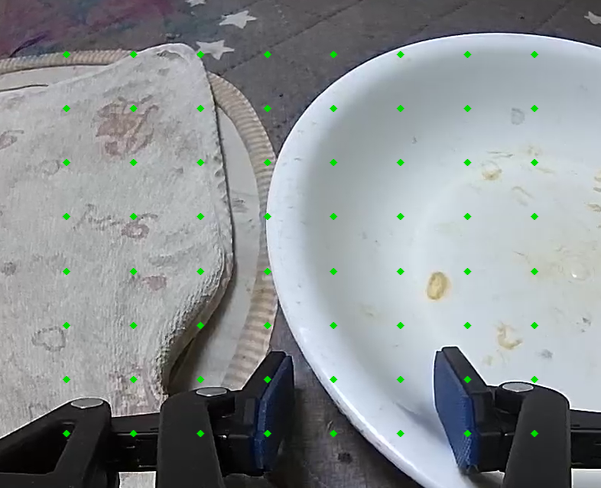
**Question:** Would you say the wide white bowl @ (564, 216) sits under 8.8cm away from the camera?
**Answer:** No

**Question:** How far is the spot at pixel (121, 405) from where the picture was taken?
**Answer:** Close to 16.8cm.

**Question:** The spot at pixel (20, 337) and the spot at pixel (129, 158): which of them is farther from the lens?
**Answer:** The spot at pixel (129, 158) is farther.

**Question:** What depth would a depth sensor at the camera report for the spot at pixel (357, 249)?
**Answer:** Its depth is about 19.1cm.

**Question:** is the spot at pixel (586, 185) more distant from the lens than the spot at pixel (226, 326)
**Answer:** Yes

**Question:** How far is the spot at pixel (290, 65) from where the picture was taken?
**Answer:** The depth is 30.0cm.

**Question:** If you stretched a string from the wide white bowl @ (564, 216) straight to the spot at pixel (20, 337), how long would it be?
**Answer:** It comes to 21.5cm.

